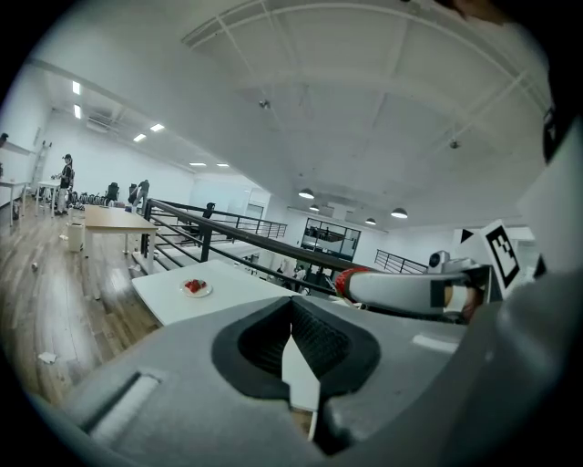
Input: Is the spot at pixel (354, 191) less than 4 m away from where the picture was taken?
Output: no
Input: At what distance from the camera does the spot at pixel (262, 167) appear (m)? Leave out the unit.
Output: 4.22
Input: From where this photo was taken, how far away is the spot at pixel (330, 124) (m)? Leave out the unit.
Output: 2.83
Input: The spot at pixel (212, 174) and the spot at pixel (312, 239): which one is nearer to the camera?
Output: spot at pixel (212, 174)
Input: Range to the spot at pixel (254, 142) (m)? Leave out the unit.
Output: 3.31
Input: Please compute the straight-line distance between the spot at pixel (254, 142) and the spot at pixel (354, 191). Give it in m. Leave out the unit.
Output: 4.73
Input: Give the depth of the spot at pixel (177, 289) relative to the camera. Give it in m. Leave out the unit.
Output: 0.50
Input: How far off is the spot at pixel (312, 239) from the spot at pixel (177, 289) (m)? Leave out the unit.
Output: 8.47
